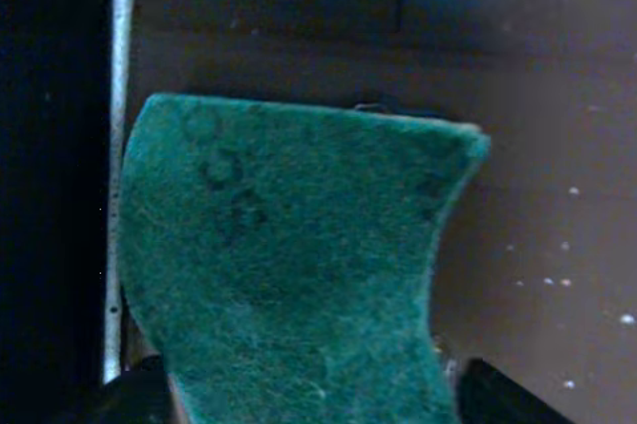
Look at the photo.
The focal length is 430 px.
Q1. What's the distance to the green sponge from the camera position?
A1. Its depth is about 9 cm.

Q2. Does the extended centerline of the gripper come within 1 cm of the green sponge? Write 1 for yes and 0 for no.
A2. 0

